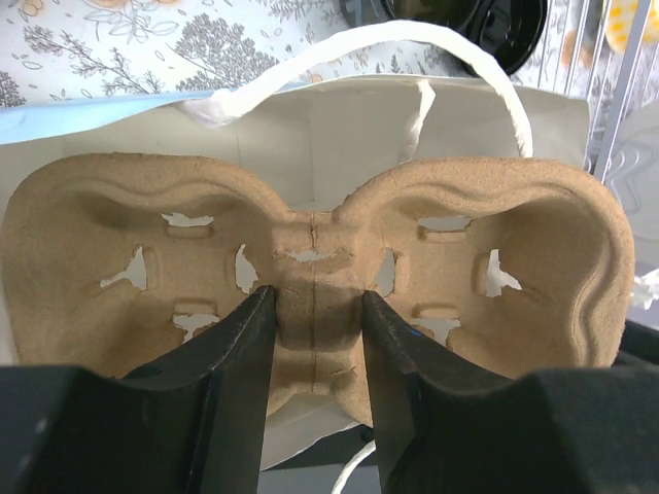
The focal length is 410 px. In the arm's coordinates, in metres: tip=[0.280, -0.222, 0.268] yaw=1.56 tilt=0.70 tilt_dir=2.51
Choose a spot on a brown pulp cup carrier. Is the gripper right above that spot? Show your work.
Brown pulp cup carrier: pixel (78, 218)
Where the gripper would land: (317, 299)
Gap right in the picture: about -0.074 m
Gap up in the picture: about 0.030 m
Picture right, in the arm's axes = (cos(yaw), sin(yaw)) = (cos(1.56), sin(1.56)) = (0.011, 1.000)
Picture up, in the arm's axes = (-sin(yaw), cos(yaw)) = (-1.000, 0.011)
Move = gap right * picture right + gap up * picture up = -0.074 * (0.011, 1.000) + 0.030 * (-1.000, 0.011) = (-0.031, -0.074) m
New position = tip + move = (0.280, -0.222) + (-0.031, -0.074) = (0.249, -0.296) m
Distance to move = sqrt((-0.031)^2 + (-0.074)^2) = 0.080 m
Lined up (within 0.02 m)? 0.080 >= 0.02, so no
